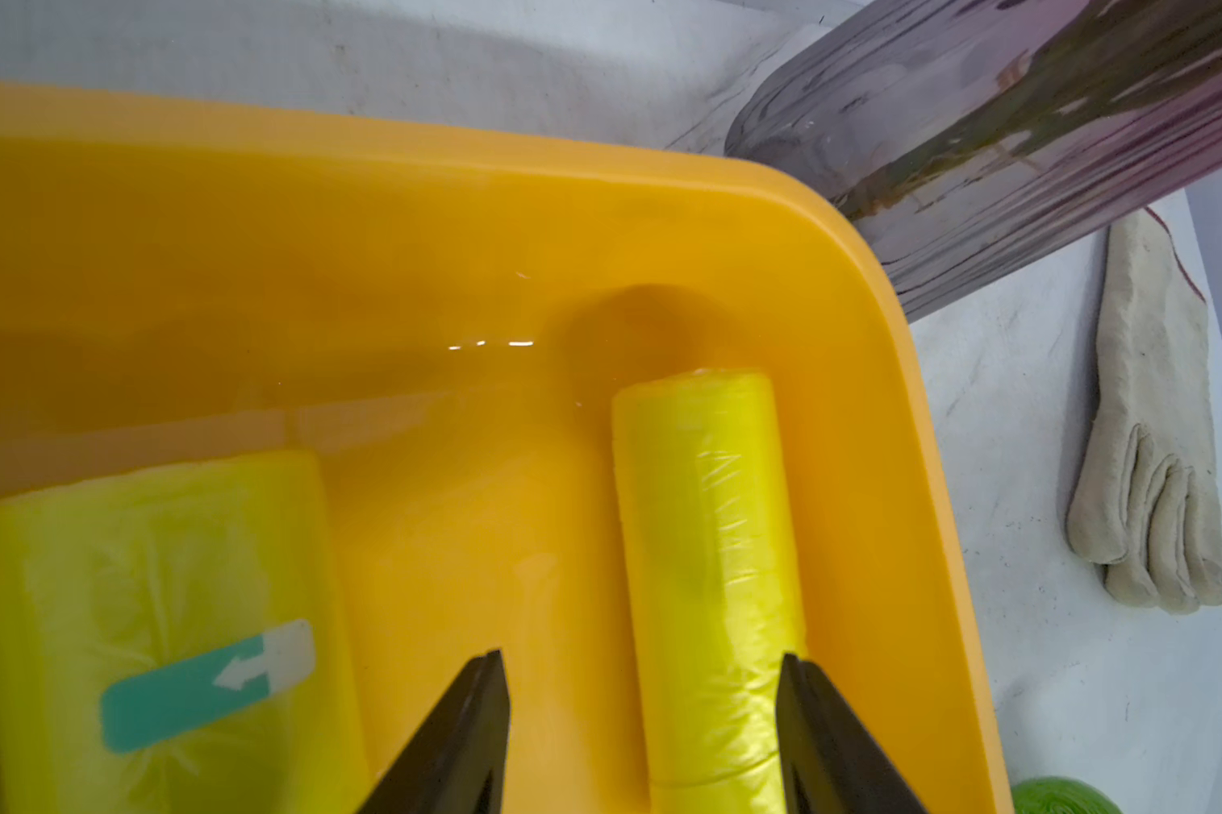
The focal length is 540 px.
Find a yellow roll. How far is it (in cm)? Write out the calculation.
Position in the image: (694, 426)
Edge pixels: (634, 634), (802, 616)
Size in pixels = sqrt((802 - 634)**2 + (634 - 616)**2) = 169 px
Real size ~ 4.5 cm
Depth = focal length * real size / size in pixels = 540 * 4.5 / 169 = 14.4 cm
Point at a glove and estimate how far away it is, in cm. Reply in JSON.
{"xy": [1146, 494], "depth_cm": 31.5}
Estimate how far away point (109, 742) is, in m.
0.080
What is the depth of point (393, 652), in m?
0.139
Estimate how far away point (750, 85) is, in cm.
23.2
